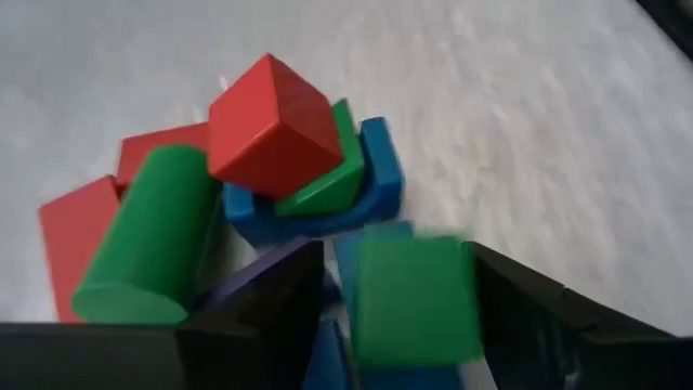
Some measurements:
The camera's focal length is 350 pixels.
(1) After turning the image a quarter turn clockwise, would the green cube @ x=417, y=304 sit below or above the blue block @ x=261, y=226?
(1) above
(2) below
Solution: (2) below
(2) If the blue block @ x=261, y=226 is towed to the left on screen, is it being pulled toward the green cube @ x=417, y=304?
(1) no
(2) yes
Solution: (1) no
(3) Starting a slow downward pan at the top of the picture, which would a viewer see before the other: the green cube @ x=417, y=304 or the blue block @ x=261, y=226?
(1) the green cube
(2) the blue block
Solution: (2) the blue block
